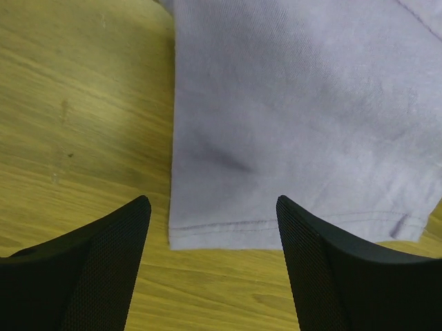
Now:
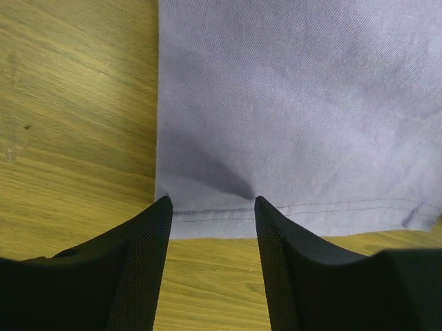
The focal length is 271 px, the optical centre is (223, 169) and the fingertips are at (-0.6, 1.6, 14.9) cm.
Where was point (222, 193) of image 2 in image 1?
[228, 208]
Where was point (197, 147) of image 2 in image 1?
[204, 168]
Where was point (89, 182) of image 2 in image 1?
[115, 200]
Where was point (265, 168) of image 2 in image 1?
[263, 186]
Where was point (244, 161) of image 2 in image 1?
[245, 180]
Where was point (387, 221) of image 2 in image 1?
[377, 232]
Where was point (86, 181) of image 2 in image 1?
[113, 199]
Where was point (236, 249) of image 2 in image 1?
[241, 260]
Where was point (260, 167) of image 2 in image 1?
[259, 185]
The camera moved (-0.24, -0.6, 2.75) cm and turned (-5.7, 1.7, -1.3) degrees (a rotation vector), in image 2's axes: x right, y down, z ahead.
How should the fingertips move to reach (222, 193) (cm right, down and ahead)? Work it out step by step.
Match in image 1: (228, 208)
Lens distortion: small
Without the rotation = (228, 208) rotated by (5.7, -1.7, 1.3) degrees = (219, 181)
Parallax in y = 181 − 193 = -12 px
Pixels from centre = 181 − 169 = 12 px
Depth = (focal length × move down − pixels from centre × move ahead) / parallax = (271 × (-0.6) − 12 × 2.75) / (-12) = (-162.6 − 33) / (-12) = -195.6 / (-12) = 16.3 cm
Right of the camera = (x − centre x) × depth / focal length = (222 − 223) × 16.3 / 271 = -0.1 cm
Down from the camera = (y − centre y) × depth / focal length = (193 − 169) × 16.3 / 271 = 1.4 cm
From the fingertips = (right, down, depth) − fingertips = (-0.1, 1.4, 16.3) − (-0.6, 1.6, 14.9) = (0.5, -0.2, 1.4) cm
If I closed now, would that point be between the fingertips? maybe
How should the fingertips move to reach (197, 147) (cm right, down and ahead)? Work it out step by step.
Match in image 1: (204, 168)
Lens distortion: small
Without the rotation = (204, 168) rotated by (5.7, -1.7, 1.3) degrees = (196, 140)
Parallax in y = 140 − 147 = -7 px, too small to triangulate
Depth ≈ 13.7 cm
Right of the camera = (x − centre x) × depth / focal length = (197 − 223) × 13.7 / 271 = -1.3 cm
Down from the camera = (y − centre y) × depth / focal length = (147 − 169) × 13.7 / 271 = -1.1 cm
From the fingertips = (right, down, depth) − fingertips = (-1.3, -1.1, 13.7) − (-0.6, 1.6, 14.9) = (-0.7, -2.7, -1.2) cm
If I closed now, would that point be between the fingertips? no
